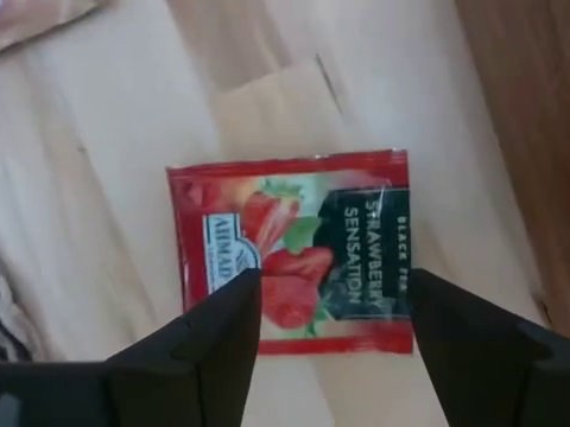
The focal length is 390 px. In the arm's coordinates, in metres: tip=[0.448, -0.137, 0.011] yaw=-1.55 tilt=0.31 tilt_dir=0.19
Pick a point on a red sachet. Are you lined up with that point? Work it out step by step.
Red sachet: pixel (295, 250)
Spot straight below the gripper: (333, 276)
Offset right in the image ~ -0.012 m
Offset up in the image ~ 0.008 m
Image right, in the arm's axes = (cos(yaw), sin(yaw)) = (cos(-1.55), sin(-1.55)) = (0.021, -1.000)
Image up, in the arm's axes = (-sin(yaw), cos(yaw)) = (1.000, 0.021)
Move = offset right * image right + offset up * image up = -0.012 * (0.021, -1.000) + 0.008 * (1.000, 0.021) = (0.008, 0.012) m
Target = tip + move = (0.448, -0.137) + (0.008, 0.012) = (0.456, -0.125) m
Distance to move = sqrt(0.008**2 + 0.012**2) = 0.014 m
Lined up (within 0.02 m)? 0.014 < 0.02, so yes
